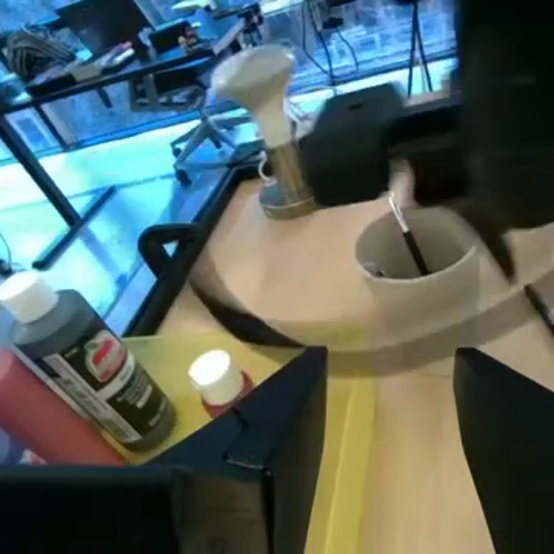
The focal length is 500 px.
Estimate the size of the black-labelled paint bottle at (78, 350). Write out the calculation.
Physical size ≈ 16.4 cm
Edges: (8, 280), (165, 438)
Size in pixels = √((165 - 8)² + (438 - 280)²) = 223 px
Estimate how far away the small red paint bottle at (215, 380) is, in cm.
29.1
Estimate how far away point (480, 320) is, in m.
0.398
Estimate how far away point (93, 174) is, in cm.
343.0
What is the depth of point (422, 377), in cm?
37.1
